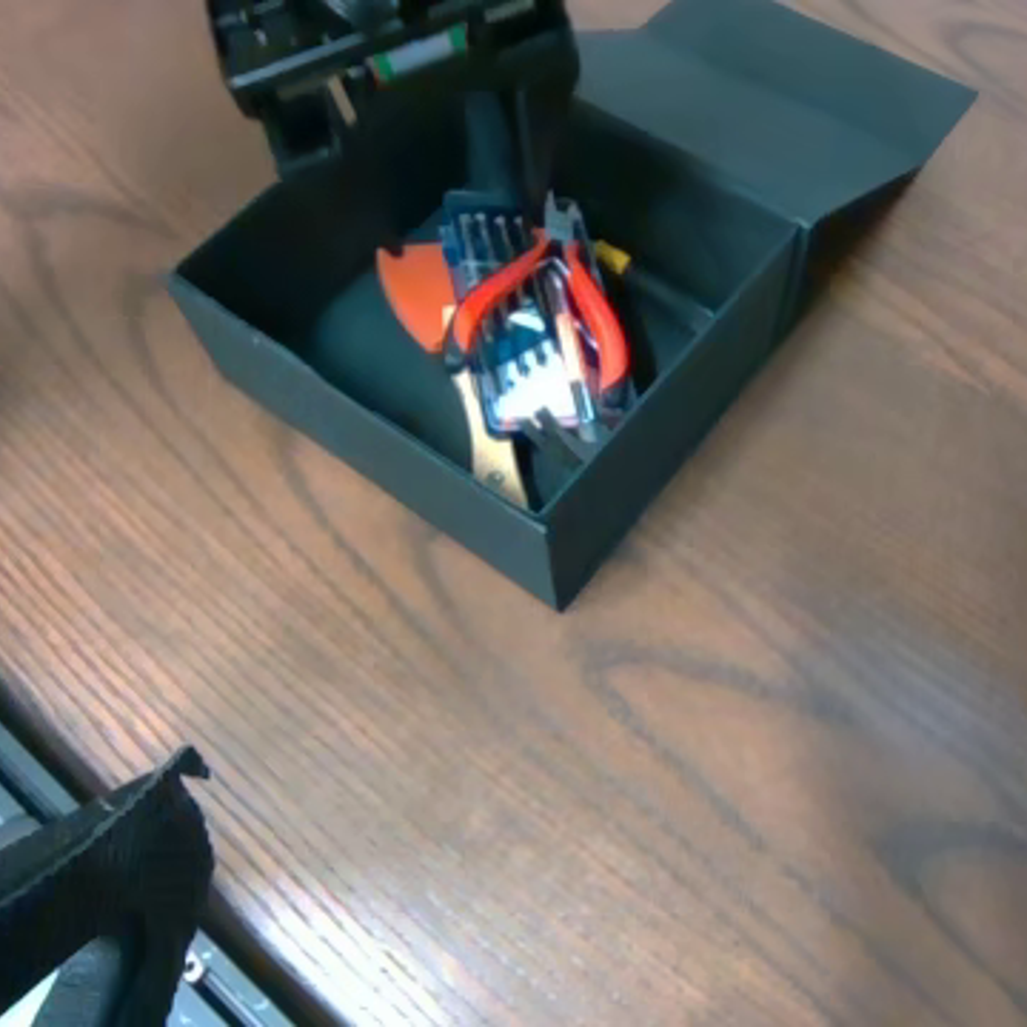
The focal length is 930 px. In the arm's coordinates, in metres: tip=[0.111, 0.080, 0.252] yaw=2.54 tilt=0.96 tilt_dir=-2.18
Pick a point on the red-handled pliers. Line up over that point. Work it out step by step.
Red-handled pliers: at (497, 286)
Going straight down, the gripper lands at: (623, 989)
Error right in the picture ≈ -0.060 m
Error up in the picture ≈ 0.268 m
Picture right, in the arm's axes = (cos(yaw), sin(yaw)) = (cos(2.54), sin(2.54)) = (-0.824, 0.566)
Picture up, in the arm's axes = (-sin(yaw), cos(yaw)) = (-0.566, -0.824)
Move = error right × picture right + error up × picture up = -0.060 × (-0.824, 0.566) + 0.268 × (-0.566, -0.824) = (-0.102, -0.255) m
New position = tip + move = (0.111, 0.080) + (-0.102, -0.255) = (0.009, -0.175) m
Length of the move = √((-0.102)² + (-0.255)²) = 0.275 m
Lined up before the move (within 0.02 m)? 0.275 ≥ 0.02, so no
